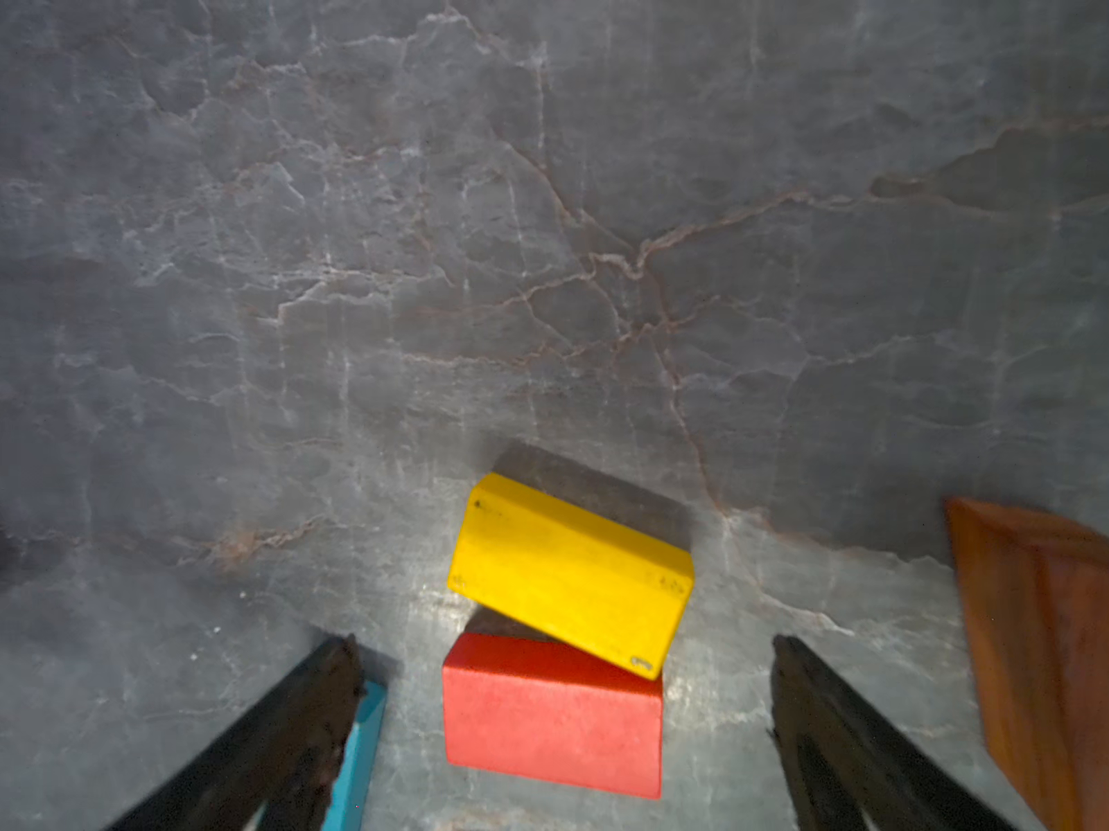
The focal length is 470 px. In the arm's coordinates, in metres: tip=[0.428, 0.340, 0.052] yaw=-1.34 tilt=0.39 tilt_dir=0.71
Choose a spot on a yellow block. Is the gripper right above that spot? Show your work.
Yellow block: at (564, 569)
Where the gripper would land: (574, 608)
Error right in the picture ≈ -0.003 m
Error up in the picture ≈ 0.009 m
Picture right, in the arm's axes = (cos(yaw), sin(yaw)) = (cos(-1.34), sin(-1.34)) = (0.229, -0.973)
Picture up, in the arm's axes = (-sin(yaw), cos(yaw)) = (0.973, 0.229)
Move = error right × picture right + error up × picture up = -0.003 × (0.229, -0.973) + 0.009 × (0.973, 0.229) = (0.008, 0.005) m
Goal = tip + move = (0.428, 0.340) + (0.008, 0.005) = (0.436, 0.345) m
Length of the move = √(0.008² + 0.005²) = 0.009 m
Lined up (within 0.02 m)? 0.009 < 0.02, so yes
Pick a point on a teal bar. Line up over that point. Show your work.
Teal bar: at (361, 774)
Where the gripper would land: (574, 608)
Error right in the picture ≈ -0.068 m
Error up in the picture ≈ -0.064 m
Picture right, in the arm's axes = (cos(yaw), sin(yaw)) = (cos(-1.34), sin(-1.34)) = (0.229, -0.973)
Picture up, in the arm's axes = (-sin(yaw), cos(yaw)) = (0.973, 0.229)
Move = error right × picture right + error up × picture up = -0.068 × (0.229, -0.973) + (-0.064) × (0.973, 0.229) = (-0.078, 0.052) m
Goal = tip + move = (0.428, 0.340) + (-0.078, 0.052) = (0.350, 0.392) m
Length of the move = √((-0.078)² + 0.052²) = 0.094 m
Lined up before moving (within 0.02 m)? 0.094 ≥ 0.02, so no
